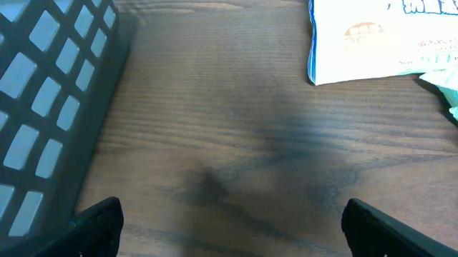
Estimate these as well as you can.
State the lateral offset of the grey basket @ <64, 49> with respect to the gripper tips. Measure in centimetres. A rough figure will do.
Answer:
left by 12
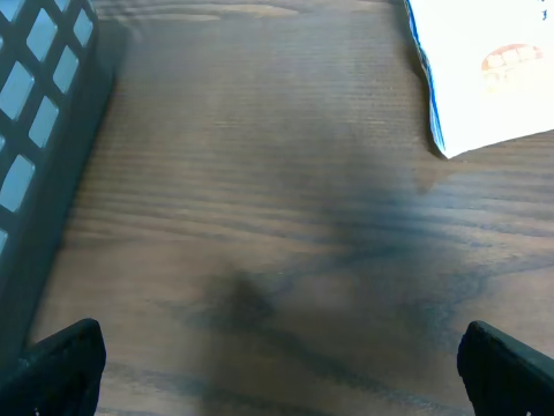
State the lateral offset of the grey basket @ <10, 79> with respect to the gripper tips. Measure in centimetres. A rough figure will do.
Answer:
left by 12
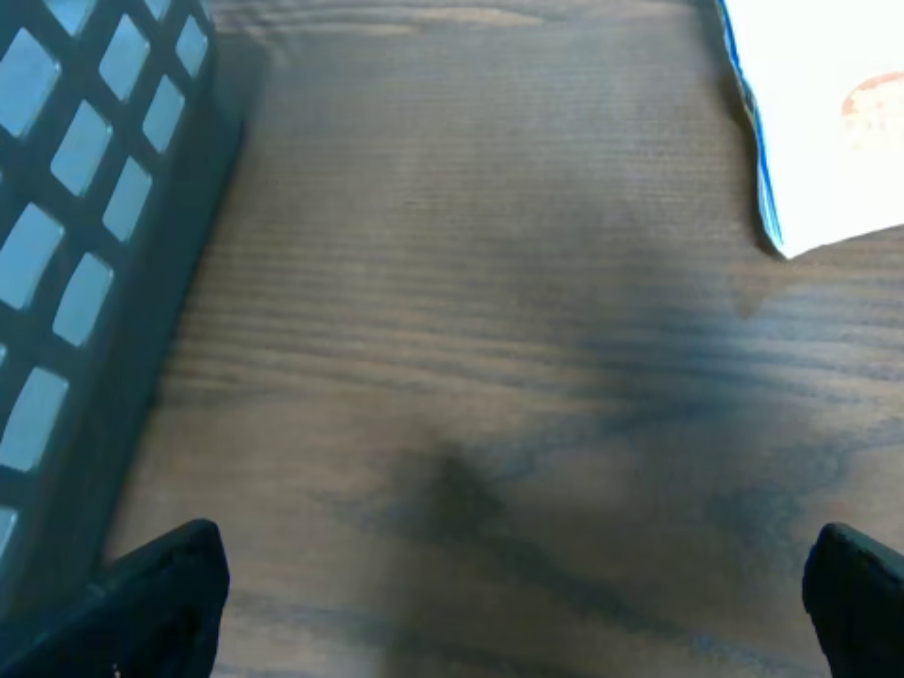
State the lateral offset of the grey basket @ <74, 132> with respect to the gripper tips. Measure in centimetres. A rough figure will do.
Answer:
left by 12
